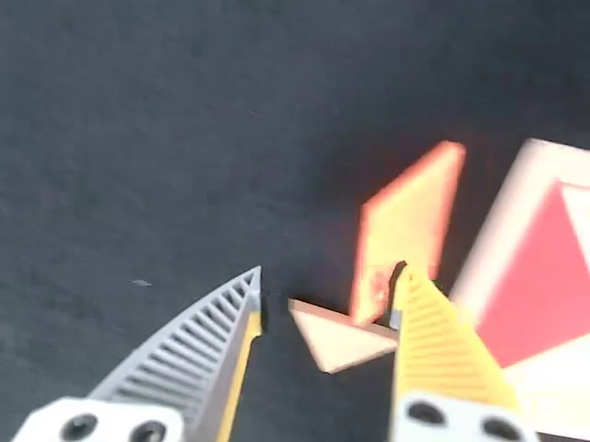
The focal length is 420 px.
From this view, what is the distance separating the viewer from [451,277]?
15.3cm

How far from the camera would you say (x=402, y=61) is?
12.2 centimetres

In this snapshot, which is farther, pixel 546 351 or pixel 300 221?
pixel 546 351

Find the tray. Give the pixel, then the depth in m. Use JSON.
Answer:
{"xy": [503, 212], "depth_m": 0.142}

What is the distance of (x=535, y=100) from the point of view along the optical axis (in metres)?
0.13

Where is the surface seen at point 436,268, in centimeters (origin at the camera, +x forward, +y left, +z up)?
(15.1, -5.4, -1.9)

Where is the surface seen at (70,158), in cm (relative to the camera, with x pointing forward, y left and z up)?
(13.5, 6.9, 1.8)

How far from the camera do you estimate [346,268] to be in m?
0.15

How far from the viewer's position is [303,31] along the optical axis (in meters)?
0.12

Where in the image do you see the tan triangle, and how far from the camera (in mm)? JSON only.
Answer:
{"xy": [336, 340], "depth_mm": 165}

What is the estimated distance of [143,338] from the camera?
16.6cm

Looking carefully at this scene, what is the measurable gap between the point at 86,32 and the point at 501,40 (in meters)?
0.12

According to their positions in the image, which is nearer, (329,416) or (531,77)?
(531,77)

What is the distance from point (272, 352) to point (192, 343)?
0.08 metres

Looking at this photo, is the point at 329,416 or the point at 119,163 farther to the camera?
the point at 329,416

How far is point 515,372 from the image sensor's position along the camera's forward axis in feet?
0.56

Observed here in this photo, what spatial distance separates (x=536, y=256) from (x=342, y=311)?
2.79 inches

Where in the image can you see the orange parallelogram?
(407,229)

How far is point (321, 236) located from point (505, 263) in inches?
2.61

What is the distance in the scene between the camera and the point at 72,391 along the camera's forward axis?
179 millimetres
